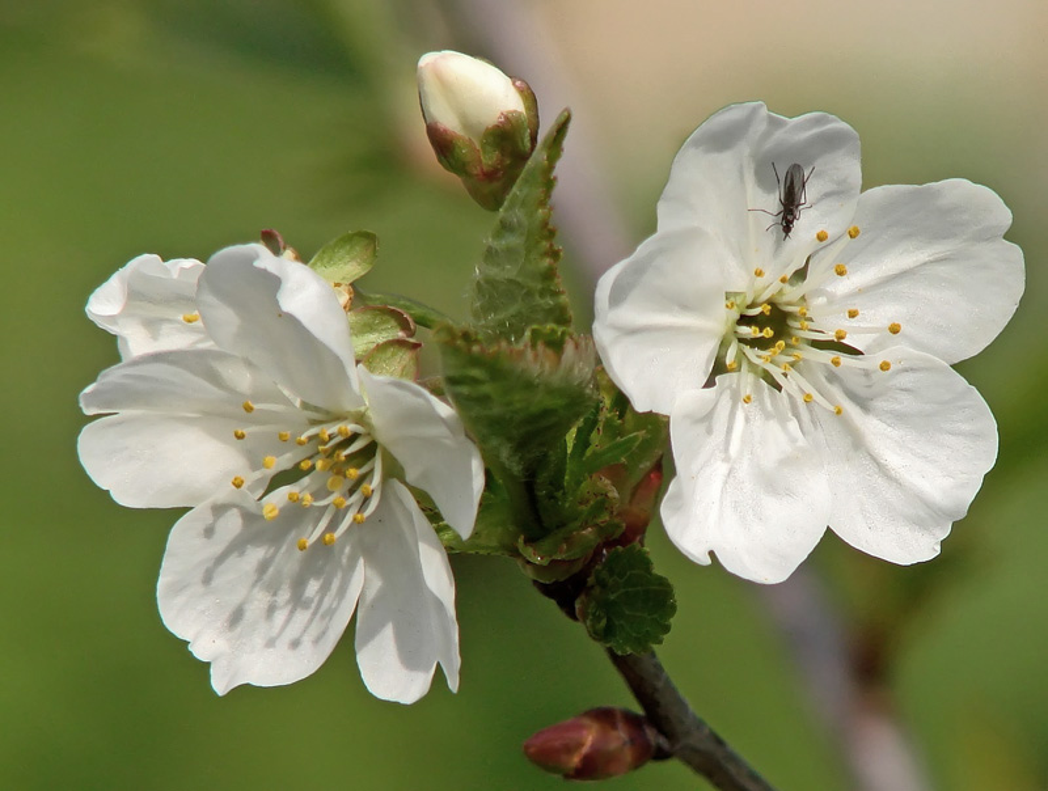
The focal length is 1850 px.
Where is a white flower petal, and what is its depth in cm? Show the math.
Location: (180, 427)
Edge pixels: (77, 448), (292, 406)
Span in the image = sqrt((292 - 77)**2 + (448 - 406)**2) = 219 px
Actual span ~ 1.4 cm
Depth = focal length * actual span / span in the image = 1850 * 1.4 / 219 = 11.8 cm
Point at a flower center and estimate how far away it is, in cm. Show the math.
Location: (793, 330)
Edge pixels: (743, 402), (858, 229)
Span in the image = sqrt((858 - 743)**2 + (402 - 229)**2) = 208 px
Actual span ~ 1.4 cm
Depth = focal length * actual span / span in the image = 1850 * 1.4 / 208 = 12.5 cm
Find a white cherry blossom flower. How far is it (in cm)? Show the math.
Location: (810, 343)
Edge pixels: (778, 115), (845, 540)
Span in the image = sqrt((845 - 778)**2 + (540 - 115)**2) = 430 px
Actual span ~ 2.8 cm
Depth = focal length * actual span / span in the image = 1850 * 2.8 / 430 = 12.0 cm
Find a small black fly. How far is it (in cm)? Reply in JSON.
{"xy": [790, 198], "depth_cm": 11.9}
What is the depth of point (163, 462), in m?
0.116
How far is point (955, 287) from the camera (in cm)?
12.1
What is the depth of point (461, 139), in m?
0.119
